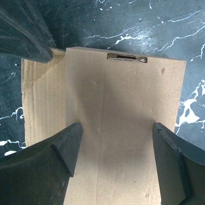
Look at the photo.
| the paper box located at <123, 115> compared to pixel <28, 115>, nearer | the paper box located at <123, 115> |
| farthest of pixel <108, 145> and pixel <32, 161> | pixel <108, 145> |
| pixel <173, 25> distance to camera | 17.3 centimeters |
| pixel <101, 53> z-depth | 13.6 centimeters |
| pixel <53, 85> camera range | 19.5 centimeters |
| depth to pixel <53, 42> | 18.4 centimeters |
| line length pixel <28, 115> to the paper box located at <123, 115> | 11.2 centimeters |
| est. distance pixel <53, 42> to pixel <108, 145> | 11.0 centimeters |
